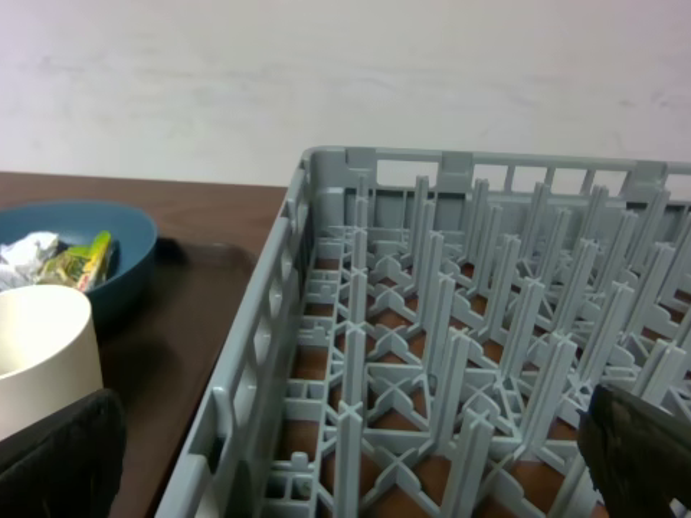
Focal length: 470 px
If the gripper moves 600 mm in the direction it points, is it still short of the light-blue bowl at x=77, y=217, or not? no
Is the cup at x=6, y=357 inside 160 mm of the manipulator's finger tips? no
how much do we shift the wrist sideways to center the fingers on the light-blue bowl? 258 mm to the left
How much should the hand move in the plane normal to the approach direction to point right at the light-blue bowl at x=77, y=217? 258 mm to the left / 79 mm down
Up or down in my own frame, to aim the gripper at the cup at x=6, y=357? down
